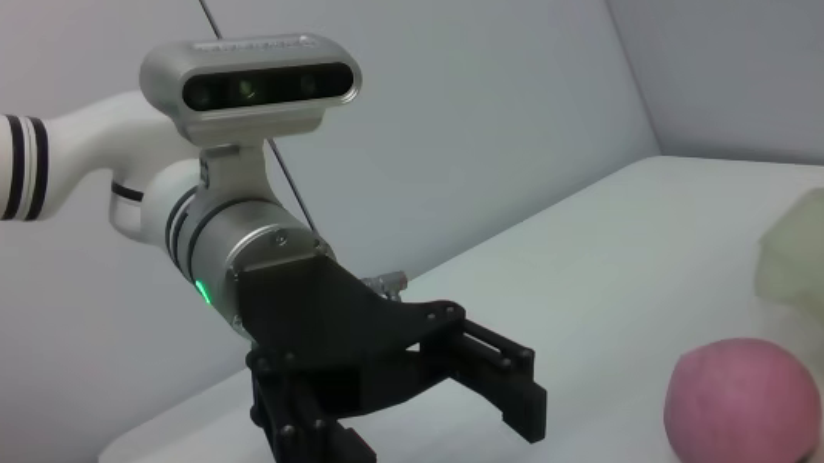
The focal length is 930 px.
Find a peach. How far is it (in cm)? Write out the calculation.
Location: (742, 412)
Edges: (664, 415), (821, 415)
Size in the image = 821 - 664 = 157 px
Real size ≈ 6.4 cm
Distance from the camera = focal length * real size / size in the image = 930 * 6.4 / 157 = 37.9 cm
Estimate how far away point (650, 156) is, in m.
0.99
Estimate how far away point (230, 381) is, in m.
0.82
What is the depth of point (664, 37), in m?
0.87
